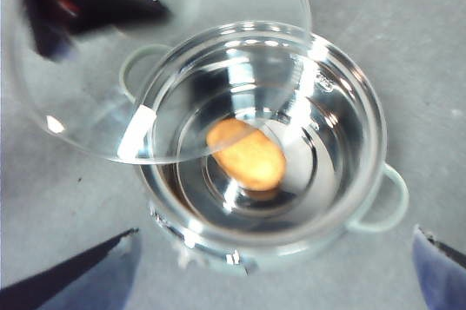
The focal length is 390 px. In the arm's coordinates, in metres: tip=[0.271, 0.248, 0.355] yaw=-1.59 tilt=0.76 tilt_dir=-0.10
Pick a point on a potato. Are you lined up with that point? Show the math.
Potato: at (248, 155)
Spot straight below the gripper: (258, 298)
Offset right in the picture ≈ -0.017 m
Offset up in the picture ≈ 0.129 m
Picture right, in the arm's axes = (cos(yaw), sin(yaw)) = (cos(-1.59), sin(-1.59)) = (-0.019, -1.000)
Picture up, in the arm's axes = (-sin(yaw), cos(yaw)) = (1.000, -0.019)
Move = offset right × picture right + offset up × picture up = -0.017 × (-0.019, -1.000) + 0.129 × (1.000, -0.019) = (0.129, 0.015) m
New position = tip + move = (0.271, 0.248) + (0.129, 0.015) = (0.400, 0.263) m
Length of the move = √(0.129² + 0.015²) = 0.130 m
Lined up (within 0.02 m)? 0.130 ≥ 0.02, so no
